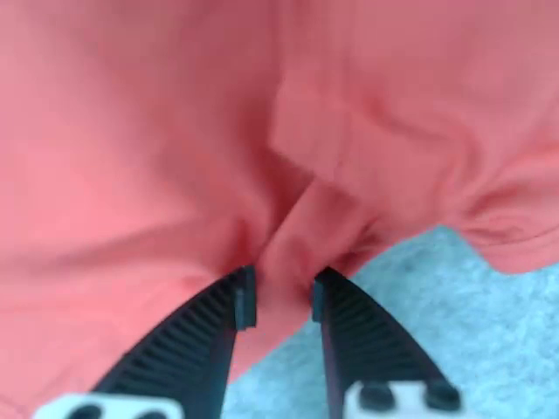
Checking point (124, 394) against point (549, 211), the one with less depth is point (124, 394).
Looking through the camera, point (39, 236) is about twelve centimetres away.
Judging by eye, point (134, 281) is thirteen centimetres from the camera.
In camera coordinates, point (73, 99) has a depth of eleven centimetres.
